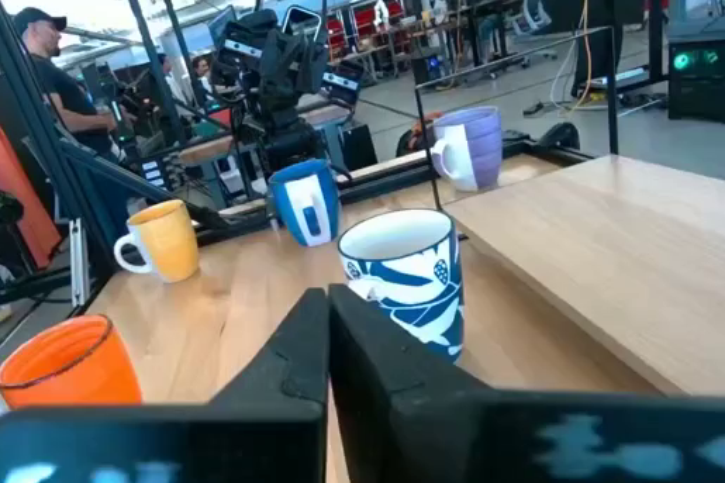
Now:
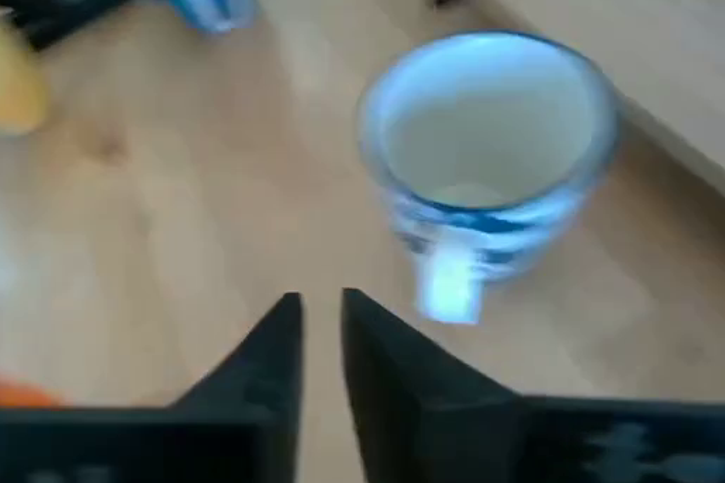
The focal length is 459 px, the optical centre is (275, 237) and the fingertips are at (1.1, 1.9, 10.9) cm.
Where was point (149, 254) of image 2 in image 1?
[218, 341]
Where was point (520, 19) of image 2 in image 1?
[490, 247]
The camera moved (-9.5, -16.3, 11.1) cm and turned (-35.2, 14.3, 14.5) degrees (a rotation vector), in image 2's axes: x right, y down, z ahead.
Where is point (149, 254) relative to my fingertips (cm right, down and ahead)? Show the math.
Same point in image 1: (218, 341)
Lens distortion: small
Corrected for the turn = (218, 341) rotated by (35.2, -14.3, -14.5) degrees = (80, 76)
Disparity in y = 76 − 254 = -178 px
Pixels from centre = 76 − 237 = -161 px
Depth = (focal length × move down − pixels from centre × move ahead) ÷ disparity = (459 × (-16.3) − (-161) × 11.1) ÷ (-178) = (-7481.7 − (-1787.1)) ÷ (-178) = -5694.6 ÷ (-178) = 32.0 cm
Right of the camera = (x − centre x) × depth ÷ focal length = (149 − 275) × 32.0 ÷ 459 = -8.8 cm
Down from the camera = (y − centre y) × depth ÷ focal length = (254 − 237) × 32.0 ÷ 459 = 1.2 cm
From the fingertips = (right, down, depth) − fingertips = (-8.8, 1.2, 32.0) − (1.1, 1.9, 10.9) = (-9.9, -0.7, 21.1) cm
Between the fingers? no
